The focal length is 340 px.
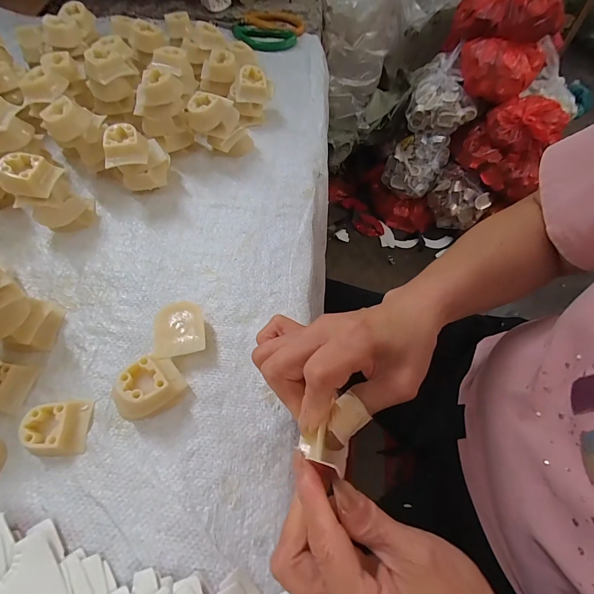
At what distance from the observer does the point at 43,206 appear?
308mm

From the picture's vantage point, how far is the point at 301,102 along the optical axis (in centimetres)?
43.6

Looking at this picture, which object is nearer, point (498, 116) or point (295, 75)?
point (295, 75)

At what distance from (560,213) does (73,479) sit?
0.404m

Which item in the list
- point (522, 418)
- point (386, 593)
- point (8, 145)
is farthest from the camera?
point (8, 145)

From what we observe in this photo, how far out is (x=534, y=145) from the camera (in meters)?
0.983

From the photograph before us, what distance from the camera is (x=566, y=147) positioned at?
0.264 meters

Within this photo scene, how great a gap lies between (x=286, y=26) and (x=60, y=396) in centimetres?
57.9

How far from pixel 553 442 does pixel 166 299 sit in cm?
31.1

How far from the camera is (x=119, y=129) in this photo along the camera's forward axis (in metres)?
0.315

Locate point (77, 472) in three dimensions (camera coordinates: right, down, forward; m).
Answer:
(-0.155, 0.124, 0.237)

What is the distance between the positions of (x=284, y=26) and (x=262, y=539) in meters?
0.645

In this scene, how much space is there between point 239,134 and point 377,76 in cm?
87.4

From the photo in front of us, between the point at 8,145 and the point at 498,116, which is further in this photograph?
the point at 498,116

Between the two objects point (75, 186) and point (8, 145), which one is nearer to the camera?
point (8, 145)

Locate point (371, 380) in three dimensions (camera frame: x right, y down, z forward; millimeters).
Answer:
(44, 50, 199)

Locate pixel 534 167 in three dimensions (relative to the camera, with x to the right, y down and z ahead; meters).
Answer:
(0.707, -0.384, 0.999)

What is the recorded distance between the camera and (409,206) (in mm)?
1217

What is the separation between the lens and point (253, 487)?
234 millimetres

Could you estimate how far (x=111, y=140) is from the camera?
12.28 inches

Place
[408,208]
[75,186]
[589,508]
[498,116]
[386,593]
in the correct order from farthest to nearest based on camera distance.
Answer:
[408,208], [498,116], [75,186], [589,508], [386,593]

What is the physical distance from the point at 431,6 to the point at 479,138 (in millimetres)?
452

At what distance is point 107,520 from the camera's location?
22.5 centimetres
